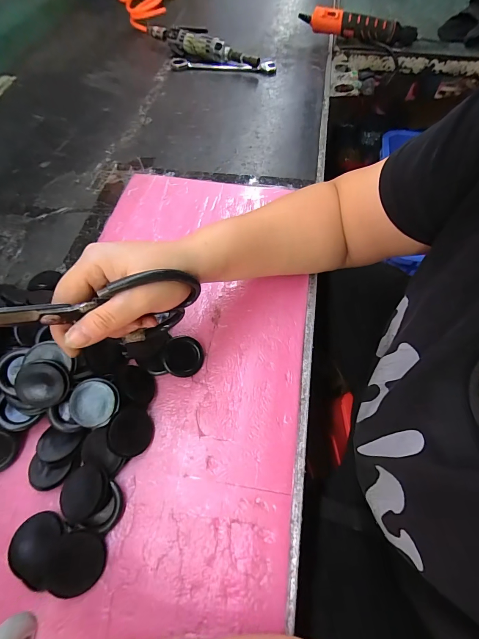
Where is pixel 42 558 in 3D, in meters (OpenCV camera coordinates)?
(-0.149, 0.181, 0.262)

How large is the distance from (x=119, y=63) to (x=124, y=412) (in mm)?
731

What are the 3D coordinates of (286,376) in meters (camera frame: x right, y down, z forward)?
(0.050, 0.058, 0.333)

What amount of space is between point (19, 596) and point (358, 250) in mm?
421

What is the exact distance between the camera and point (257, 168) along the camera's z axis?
48.9 cm

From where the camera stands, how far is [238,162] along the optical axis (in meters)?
0.504

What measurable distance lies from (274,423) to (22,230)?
42.1 centimetres

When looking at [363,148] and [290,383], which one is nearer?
[290,383]

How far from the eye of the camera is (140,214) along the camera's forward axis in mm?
443

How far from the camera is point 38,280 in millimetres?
399

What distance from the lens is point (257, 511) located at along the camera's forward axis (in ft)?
0.926

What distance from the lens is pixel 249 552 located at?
270 mm

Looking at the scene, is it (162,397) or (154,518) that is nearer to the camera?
(154,518)

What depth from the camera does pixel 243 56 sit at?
2.016ft

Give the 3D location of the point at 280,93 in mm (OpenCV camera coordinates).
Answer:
(82, -444, 585)

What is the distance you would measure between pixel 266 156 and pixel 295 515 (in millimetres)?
490

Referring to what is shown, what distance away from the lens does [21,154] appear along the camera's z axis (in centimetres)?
51.6

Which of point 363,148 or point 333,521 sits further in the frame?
point 363,148

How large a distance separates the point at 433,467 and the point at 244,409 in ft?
0.537

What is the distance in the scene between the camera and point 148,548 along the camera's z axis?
0.901ft

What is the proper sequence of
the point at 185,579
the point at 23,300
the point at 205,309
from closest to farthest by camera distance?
the point at 185,579
the point at 23,300
the point at 205,309

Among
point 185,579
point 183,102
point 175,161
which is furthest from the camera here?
point 183,102

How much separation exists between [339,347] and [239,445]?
0.917 feet
